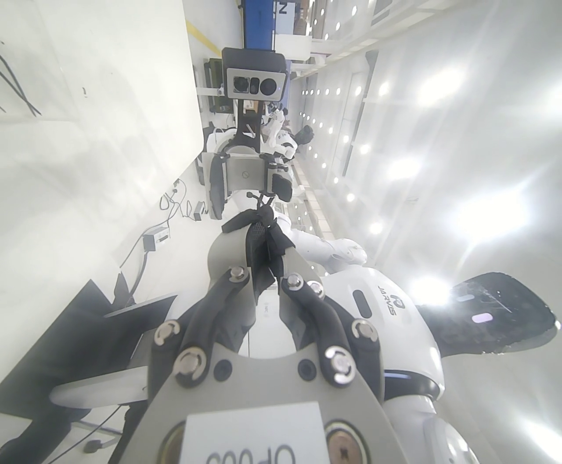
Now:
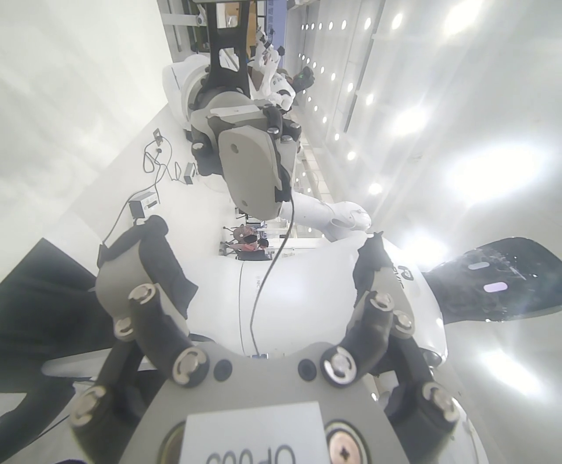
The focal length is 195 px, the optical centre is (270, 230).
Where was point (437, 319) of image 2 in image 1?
[431, 348]
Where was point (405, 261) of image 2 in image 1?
[397, 291]
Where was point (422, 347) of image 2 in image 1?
[417, 372]
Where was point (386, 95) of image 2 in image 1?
[379, 146]
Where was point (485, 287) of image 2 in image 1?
[473, 318]
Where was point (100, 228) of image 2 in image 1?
[115, 259]
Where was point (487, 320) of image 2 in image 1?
[483, 352]
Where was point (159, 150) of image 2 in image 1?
[175, 190]
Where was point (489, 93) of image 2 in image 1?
[471, 146]
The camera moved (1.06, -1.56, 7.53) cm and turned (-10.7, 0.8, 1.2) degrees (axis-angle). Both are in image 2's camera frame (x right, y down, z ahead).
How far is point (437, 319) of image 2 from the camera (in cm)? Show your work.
In image 1: (431, 348)
Lens distortion: small
With the camera's turn undone = (431, 348) rotated by (10.7, -0.8, -1.2) degrees = (415, 299)
Parallax in x = 415 - 437 = -22 px
Pixels from centre = 415 - 270 = 145 px
Depth = (focal length * move right - pixels from centre * move ahead) / parallax = (195 * 1.06 - 145 * 7.53) / (-22) = (206.7 - 1091.85) / (-22) = -885.15 / (-22) = 40.2 cm
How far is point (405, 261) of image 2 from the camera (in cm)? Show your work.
In image 1: (397, 291)
Lens distortion: small
With the camera's turn undone = (397, 291) rotated by (10.7, -0.8, -1.2) degrees = (389, 250)
Parallax in x = 389 - 405 = -16 px
Pixels from centre = 389 - 270 = 119 px
Depth = (focal length * move right - pixels from centre * move ahead) / parallax = (195 * 1.06 - 119 * 7.53) / (-16) = (206.7 - 896.07) / (-16) = -689.37 / (-16) = 43.1 cm
